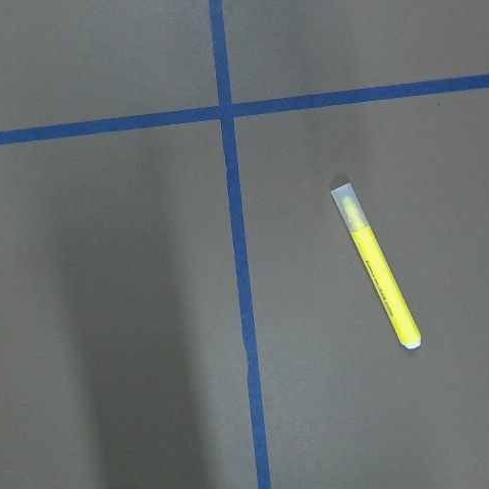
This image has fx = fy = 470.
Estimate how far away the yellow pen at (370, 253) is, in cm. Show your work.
Physical size ~ 13.8 cm
Edges: (338, 182), (414, 348)
Size in the image = sqrt((414 - 338)**2 + (348 - 182)**2) = 183 px
Distance from the camera = focal length * physical size / size in the image = 470 * 13.8 / 183 = 35.4 cm
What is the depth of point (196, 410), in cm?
37.4
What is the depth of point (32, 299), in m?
0.37
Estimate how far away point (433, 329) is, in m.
0.36
